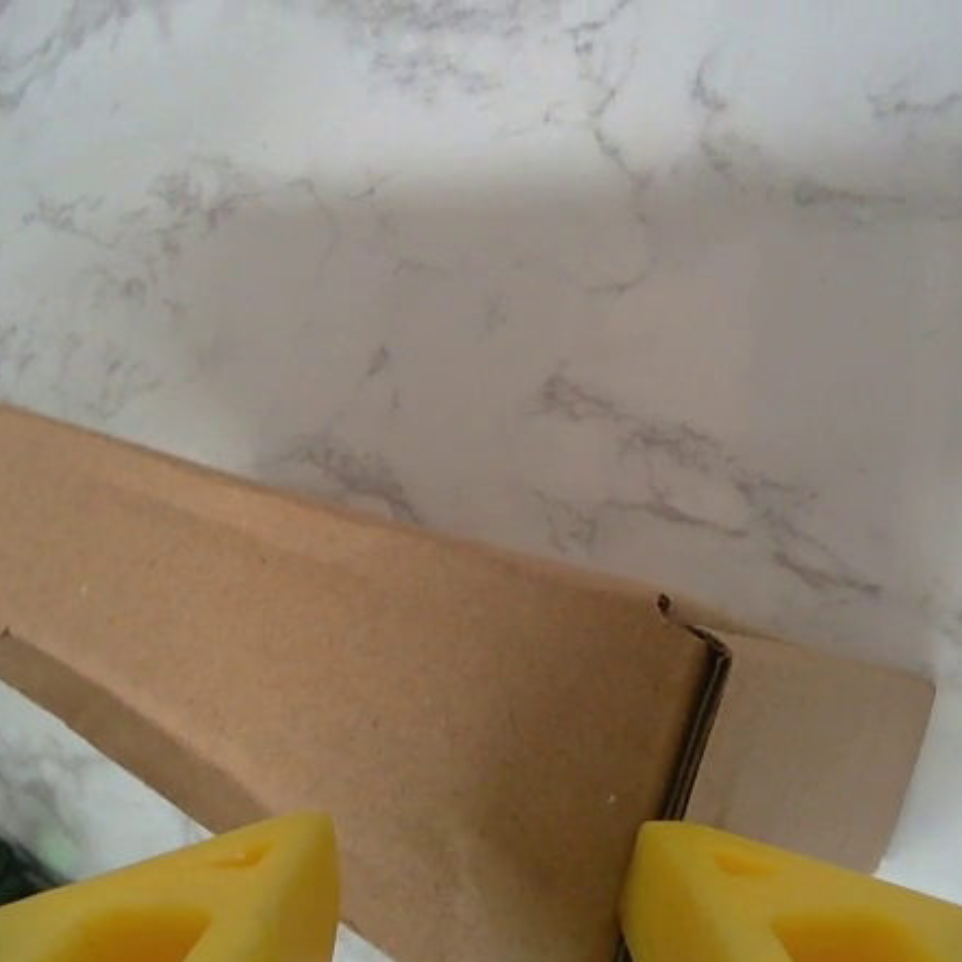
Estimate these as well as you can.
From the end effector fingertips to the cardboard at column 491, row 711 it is 0.8 inches.
